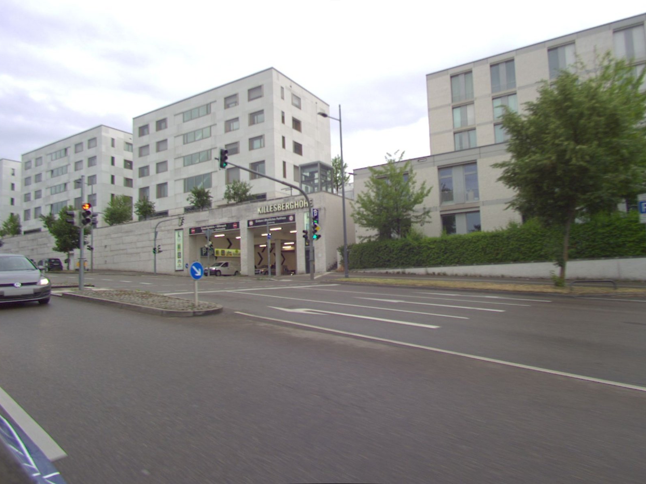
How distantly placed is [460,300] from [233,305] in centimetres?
662

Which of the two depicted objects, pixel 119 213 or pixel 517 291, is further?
pixel 119 213

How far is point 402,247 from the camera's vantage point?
25.7 metres

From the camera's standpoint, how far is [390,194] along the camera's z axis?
26.7 meters

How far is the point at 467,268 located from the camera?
73.0 feet

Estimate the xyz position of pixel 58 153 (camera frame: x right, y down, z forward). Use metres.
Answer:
(-45.75, -14.91, 71.55)

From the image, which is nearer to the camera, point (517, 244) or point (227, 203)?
point (517, 244)

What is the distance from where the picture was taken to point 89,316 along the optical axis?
9.47 meters

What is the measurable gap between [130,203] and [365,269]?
46902 millimetres

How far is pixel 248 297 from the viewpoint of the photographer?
1347 cm

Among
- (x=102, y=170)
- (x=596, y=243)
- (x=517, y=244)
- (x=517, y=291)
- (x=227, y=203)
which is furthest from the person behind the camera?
(x=102, y=170)

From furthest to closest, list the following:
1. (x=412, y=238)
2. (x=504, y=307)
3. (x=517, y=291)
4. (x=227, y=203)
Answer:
(x=227, y=203), (x=412, y=238), (x=517, y=291), (x=504, y=307)

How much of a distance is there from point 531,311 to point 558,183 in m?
6.02

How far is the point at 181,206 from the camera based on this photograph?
53200mm

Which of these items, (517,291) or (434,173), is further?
(434,173)

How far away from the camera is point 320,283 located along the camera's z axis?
21.3m

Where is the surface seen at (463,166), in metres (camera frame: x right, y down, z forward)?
(10.55, -5.51, 29.82)

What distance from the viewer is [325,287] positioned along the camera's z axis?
18.1 metres

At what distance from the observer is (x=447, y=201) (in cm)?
3012

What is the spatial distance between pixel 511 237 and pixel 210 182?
3868cm

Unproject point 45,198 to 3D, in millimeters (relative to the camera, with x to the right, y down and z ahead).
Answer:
(-48547, -7456, 72278)

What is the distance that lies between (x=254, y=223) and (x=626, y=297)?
105 feet

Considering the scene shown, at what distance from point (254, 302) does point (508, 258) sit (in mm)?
15026
